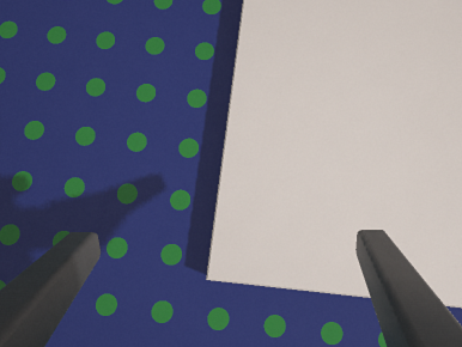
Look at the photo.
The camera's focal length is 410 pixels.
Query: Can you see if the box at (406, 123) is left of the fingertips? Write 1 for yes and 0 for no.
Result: 0
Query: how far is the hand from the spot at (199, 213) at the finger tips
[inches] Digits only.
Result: 4.7
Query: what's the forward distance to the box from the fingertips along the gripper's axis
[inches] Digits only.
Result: 4.4
